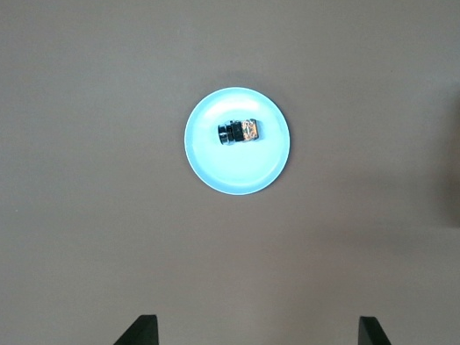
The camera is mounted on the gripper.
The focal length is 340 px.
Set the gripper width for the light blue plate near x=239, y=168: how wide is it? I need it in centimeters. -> 18.5 centimeters
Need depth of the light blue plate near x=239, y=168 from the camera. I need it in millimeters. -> 621 millimeters
